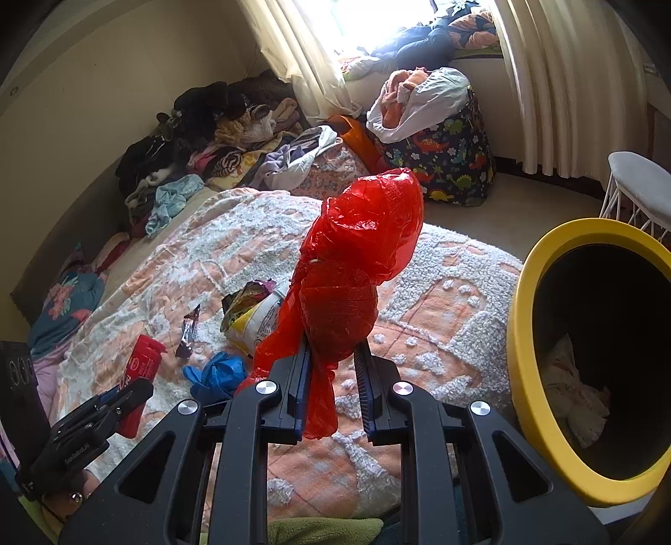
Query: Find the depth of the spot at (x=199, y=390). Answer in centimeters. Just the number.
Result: 20.8
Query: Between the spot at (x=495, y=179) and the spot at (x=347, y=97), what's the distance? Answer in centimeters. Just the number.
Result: 104.9
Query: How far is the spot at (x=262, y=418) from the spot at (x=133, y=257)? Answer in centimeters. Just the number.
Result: 135.9
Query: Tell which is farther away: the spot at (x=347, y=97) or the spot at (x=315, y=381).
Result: spot at (x=347, y=97)
